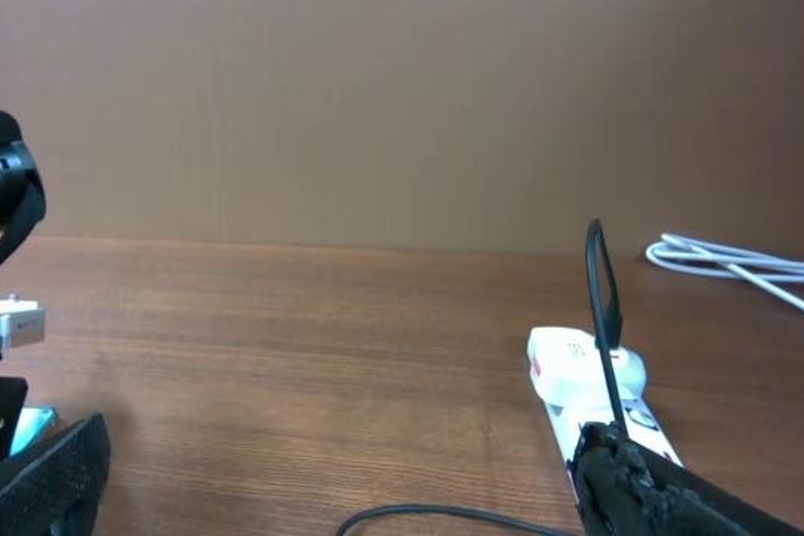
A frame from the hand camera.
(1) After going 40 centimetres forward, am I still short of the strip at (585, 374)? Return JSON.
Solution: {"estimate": false}
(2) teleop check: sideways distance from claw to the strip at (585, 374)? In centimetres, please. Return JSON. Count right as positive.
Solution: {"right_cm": 16.1}
